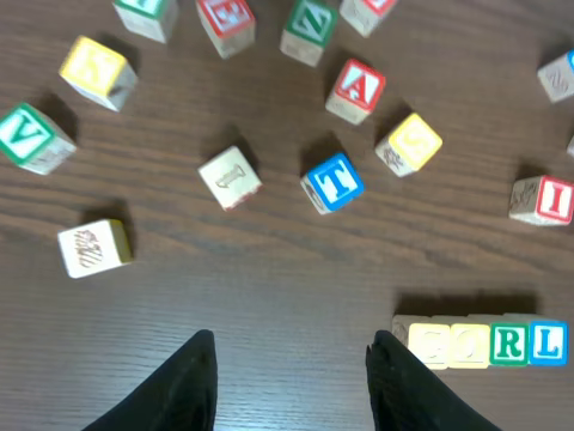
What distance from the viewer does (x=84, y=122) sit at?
27.4 centimetres

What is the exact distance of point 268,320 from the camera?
28.1 cm

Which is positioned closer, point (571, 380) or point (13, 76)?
point (13, 76)

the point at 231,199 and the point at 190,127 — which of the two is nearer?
the point at 231,199

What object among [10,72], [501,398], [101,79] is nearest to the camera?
[101,79]

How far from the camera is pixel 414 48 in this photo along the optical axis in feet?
1.011

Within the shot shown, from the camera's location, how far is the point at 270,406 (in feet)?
0.910

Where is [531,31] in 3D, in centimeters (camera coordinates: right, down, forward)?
(20.6, -15.5, 32.2)

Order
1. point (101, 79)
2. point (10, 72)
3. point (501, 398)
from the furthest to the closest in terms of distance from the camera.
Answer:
point (501, 398) → point (10, 72) → point (101, 79)

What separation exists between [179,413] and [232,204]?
192mm

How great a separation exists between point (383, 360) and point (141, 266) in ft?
0.742

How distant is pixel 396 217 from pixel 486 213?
7.5 cm

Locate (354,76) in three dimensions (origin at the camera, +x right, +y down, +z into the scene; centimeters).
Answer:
(4.7, -9.6, 26.8)

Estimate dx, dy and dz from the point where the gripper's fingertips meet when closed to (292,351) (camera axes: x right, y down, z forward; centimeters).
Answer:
(0.4, 6.5, 18.6)

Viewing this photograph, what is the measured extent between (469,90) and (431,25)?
6.1 centimetres

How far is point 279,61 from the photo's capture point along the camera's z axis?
29.4 centimetres

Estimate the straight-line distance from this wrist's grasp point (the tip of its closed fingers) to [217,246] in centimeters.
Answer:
19.1

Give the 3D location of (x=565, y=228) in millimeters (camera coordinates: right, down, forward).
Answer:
(228, 10, 315)

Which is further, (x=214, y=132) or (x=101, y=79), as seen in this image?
(x=214, y=132)

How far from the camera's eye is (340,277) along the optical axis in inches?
11.38

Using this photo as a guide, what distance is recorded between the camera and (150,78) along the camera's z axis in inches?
11.07

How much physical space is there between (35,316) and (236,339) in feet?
0.448

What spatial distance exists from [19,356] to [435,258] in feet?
0.996

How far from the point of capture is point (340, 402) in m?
0.284

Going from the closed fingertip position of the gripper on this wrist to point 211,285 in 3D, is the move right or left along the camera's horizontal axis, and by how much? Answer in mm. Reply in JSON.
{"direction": "left", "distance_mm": 54}

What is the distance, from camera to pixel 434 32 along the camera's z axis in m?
0.311

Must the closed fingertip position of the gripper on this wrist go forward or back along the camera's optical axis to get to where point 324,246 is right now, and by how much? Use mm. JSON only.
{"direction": "forward", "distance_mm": 194}
